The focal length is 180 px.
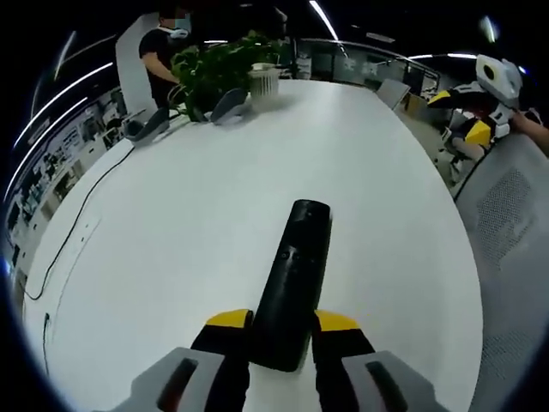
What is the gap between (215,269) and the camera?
15.0 centimetres

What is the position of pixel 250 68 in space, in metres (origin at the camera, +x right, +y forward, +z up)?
(-0.090, 0.344, 0.398)

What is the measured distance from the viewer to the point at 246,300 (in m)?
0.132

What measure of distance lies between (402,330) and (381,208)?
138mm

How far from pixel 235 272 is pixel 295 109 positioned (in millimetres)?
470

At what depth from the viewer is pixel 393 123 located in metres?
0.419

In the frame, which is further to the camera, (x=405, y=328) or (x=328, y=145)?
(x=328, y=145)

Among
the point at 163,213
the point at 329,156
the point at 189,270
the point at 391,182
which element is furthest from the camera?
the point at 329,156

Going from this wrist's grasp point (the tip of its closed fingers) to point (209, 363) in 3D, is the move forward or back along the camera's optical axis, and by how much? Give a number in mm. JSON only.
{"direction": "back", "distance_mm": 79}

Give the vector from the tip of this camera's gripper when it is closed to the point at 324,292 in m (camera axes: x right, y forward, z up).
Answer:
(0.034, 0.011, -0.007)

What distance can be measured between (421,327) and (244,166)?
11.32 inches

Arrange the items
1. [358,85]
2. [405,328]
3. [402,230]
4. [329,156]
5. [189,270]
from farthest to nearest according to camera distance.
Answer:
1. [358,85]
2. [329,156]
3. [402,230]
4. [189,270]
5. [405,328]

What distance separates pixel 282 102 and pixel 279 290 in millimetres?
578

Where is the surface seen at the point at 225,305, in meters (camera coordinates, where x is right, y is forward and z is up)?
(-0.048, 0.130, -0.068)

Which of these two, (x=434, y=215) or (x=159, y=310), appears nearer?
(x=159, y=310)

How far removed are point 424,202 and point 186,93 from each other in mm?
610

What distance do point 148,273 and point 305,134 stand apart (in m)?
0.335

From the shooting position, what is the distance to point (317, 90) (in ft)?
2.262

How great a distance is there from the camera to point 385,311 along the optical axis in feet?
0.391

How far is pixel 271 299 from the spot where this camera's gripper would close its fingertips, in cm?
1.0

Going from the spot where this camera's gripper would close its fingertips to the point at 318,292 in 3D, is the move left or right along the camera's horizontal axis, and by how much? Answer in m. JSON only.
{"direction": "right", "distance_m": 0.029}

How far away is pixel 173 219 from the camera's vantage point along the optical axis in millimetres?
190

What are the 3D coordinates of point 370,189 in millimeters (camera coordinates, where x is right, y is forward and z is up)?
(110, 214, 40)

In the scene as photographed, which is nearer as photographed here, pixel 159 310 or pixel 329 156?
pixel 159 310

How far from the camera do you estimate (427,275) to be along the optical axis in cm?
13.4

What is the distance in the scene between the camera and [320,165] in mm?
247

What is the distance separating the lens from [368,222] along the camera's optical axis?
0.179 metres
